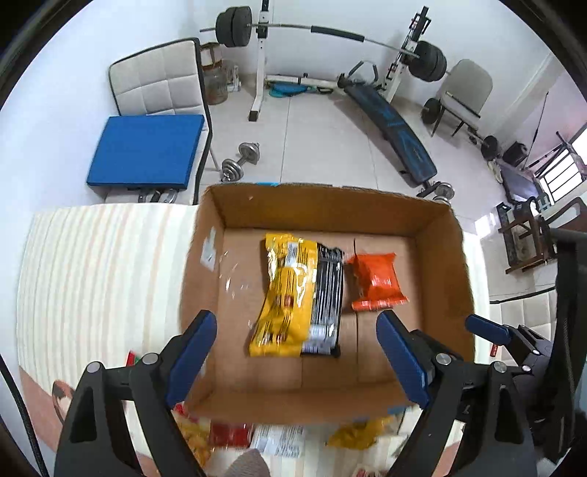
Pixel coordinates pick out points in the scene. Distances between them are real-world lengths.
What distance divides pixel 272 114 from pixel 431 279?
5.065 feet

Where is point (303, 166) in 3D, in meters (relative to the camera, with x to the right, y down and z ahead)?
(0.052, -0.480, 1.264)

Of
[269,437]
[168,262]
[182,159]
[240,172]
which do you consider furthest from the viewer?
[240,172]

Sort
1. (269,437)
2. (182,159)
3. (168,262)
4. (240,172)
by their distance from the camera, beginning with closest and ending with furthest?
(269,437) < (168,262) < (182,159) < (240,172)

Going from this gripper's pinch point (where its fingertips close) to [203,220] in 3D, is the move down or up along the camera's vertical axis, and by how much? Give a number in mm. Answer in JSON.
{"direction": "up", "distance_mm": 66}

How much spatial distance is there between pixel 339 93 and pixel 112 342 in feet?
6.776

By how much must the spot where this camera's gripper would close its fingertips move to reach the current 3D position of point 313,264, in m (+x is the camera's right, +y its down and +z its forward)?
(0.025, -0.013, 0.164)

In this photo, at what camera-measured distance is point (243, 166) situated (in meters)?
1.235

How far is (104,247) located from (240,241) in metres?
0.273

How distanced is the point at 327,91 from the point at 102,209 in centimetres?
183.4

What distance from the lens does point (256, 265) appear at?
31.9cm

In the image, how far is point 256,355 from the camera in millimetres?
277

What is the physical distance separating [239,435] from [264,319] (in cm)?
19.0

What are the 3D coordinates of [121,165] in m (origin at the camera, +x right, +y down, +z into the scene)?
(-0.594, -0.283, 0.567)

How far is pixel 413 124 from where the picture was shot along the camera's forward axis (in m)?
1.521

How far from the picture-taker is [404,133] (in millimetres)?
1233

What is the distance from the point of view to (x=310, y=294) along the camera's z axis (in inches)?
11.01

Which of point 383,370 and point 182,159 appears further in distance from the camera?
point 182,159

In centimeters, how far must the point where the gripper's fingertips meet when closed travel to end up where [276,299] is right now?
14.7

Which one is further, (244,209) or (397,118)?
(397,118)

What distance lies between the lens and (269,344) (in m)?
0.261

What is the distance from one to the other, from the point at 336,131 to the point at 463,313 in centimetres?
146.9

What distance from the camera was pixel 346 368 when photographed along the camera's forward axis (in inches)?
10.89

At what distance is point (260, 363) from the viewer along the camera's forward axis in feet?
0.895

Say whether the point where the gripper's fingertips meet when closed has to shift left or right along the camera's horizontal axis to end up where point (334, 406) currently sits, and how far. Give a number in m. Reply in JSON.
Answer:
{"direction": "right", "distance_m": 0.045}

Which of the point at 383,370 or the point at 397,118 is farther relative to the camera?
the point at 397,118

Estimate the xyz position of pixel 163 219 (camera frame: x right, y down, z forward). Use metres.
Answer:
(-0.224, -0.048, 0.336)
